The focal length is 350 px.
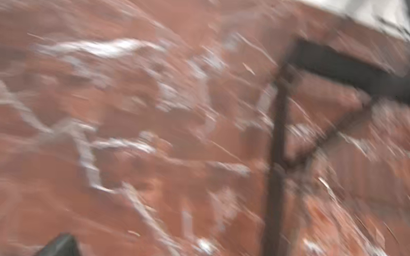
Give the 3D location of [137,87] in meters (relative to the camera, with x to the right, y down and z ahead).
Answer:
(-0.072, -0.045, 0.398)

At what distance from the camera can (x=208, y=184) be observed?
375 millimetres

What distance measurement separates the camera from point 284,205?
387 millimetres

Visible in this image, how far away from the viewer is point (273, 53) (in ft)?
1.531

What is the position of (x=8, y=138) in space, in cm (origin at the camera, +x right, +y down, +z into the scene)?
(-17.4, 0.5, 34.9)

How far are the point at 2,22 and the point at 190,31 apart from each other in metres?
0.204

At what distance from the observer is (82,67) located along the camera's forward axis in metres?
0.391

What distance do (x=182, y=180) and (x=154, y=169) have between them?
2.9 centimetres

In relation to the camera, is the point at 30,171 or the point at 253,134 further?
the point at 253,134

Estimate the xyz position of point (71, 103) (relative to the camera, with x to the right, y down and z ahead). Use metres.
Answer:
(-0.131, -0.027, 0.374)

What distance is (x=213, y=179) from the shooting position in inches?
14.91

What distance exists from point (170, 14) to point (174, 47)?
0.160 ft

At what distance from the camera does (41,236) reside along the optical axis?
328 millimetres

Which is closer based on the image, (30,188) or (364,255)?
(30,188)

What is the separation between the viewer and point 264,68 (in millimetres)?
452

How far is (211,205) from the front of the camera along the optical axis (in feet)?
1.207

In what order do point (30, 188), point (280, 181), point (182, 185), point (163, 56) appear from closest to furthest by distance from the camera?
point (30, 188), point (182, 185), point (280, 181), point (163, 56)

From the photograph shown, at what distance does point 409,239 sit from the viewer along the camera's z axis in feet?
1.339

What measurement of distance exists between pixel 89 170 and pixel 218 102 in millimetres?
150

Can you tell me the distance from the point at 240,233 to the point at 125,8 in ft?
0.916

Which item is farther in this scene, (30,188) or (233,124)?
(233,124)

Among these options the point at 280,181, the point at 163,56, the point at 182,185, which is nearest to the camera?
the point at 182,185

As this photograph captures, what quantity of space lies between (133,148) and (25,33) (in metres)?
0.168
